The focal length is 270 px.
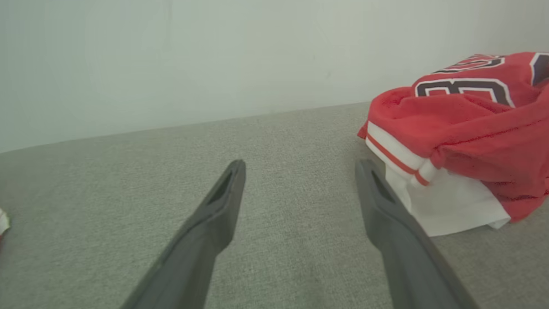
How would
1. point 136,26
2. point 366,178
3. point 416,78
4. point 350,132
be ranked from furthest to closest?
1. point 416,78
2. point 136,26
3. point 350,132
4. point 366,178

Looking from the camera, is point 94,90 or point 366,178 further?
point 94,90

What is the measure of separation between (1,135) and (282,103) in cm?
50.1

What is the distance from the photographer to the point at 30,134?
0.494m

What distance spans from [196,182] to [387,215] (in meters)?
0.210

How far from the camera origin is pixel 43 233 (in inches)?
8.70

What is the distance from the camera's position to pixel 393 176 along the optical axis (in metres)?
0.181

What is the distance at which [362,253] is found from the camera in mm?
183

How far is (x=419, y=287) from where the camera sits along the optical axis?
0.059 m

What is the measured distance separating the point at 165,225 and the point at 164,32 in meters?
0.361

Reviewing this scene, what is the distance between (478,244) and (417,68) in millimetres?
498

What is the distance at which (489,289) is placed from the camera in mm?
157

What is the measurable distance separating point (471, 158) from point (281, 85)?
1.392 ft

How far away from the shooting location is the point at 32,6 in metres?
0.406

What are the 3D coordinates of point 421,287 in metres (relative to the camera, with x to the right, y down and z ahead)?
(0.035, 0.031, 0.059)

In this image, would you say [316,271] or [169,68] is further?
[169,68]

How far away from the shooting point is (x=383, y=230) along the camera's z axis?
78 mm

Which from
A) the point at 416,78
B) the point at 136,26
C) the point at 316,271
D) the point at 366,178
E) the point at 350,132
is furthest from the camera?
the point at 416,78

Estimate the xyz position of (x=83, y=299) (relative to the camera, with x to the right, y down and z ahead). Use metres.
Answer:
(-0.120, 0.092, 0.172)

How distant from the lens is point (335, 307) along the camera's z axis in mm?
156

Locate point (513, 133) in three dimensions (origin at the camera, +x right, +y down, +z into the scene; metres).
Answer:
(0.130, -0.012, 0.133)

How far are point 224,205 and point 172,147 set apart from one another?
0.828 ft

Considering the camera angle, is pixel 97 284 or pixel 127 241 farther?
pixel 127 241
